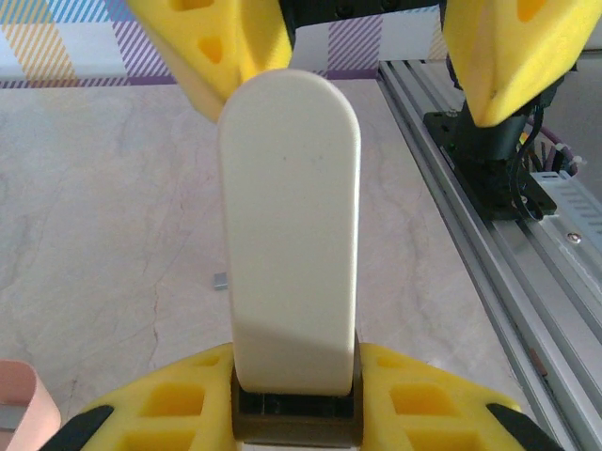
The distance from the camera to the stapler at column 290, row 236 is 2.4 in.
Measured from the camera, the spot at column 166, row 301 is 10.9 in away.
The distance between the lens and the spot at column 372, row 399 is 2.8 in.
